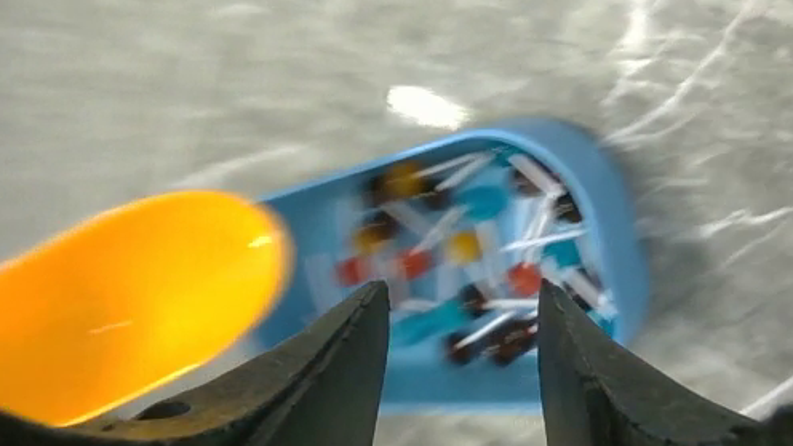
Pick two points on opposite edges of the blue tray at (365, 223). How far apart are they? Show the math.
Physical span ≈ 10.4 cm
Edges: (413, 149), (477, 408)
Span in the image = √((477 - 413)² + (408 - 149)²) = 267 px
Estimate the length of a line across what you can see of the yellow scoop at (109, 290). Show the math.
Physical span ≈ 5.9 cm
Edges: (77, 225), (157, 385)
Span in the image = √((157 - 77)² + (385 - 225)²) = 179 px
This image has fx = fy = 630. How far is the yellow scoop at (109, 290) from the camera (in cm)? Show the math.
Distance from the camera = focal length × physical span / span in the image = 630 × 5.9 / 179 = 20.8 cm
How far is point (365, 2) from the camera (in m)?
0.27
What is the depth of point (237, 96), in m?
0.32
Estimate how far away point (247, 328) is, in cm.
19.7
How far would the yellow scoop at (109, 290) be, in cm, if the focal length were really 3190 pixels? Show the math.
Distance from the camera = focal length × physical span / span in the image = 3190 × 5.9 / 179 = 105.1 cm
